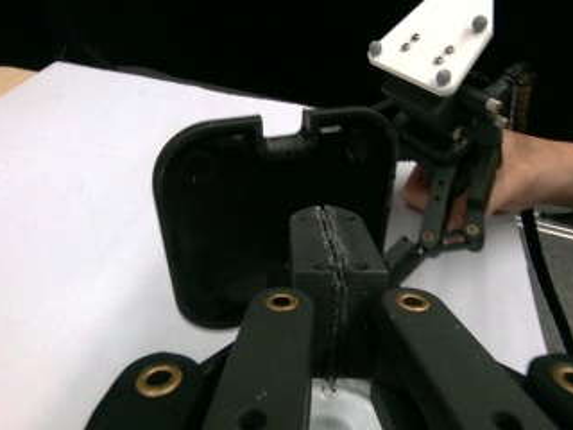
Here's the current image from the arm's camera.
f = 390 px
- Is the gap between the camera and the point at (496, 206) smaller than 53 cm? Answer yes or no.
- yes
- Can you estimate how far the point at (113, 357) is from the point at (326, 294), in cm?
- around 18.5 cm
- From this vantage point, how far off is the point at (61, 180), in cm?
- around 31.5 cm
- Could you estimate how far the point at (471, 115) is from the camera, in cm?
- around 19.6 cm
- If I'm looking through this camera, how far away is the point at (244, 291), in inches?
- around 4.5 in
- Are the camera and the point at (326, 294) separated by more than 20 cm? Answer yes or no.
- no
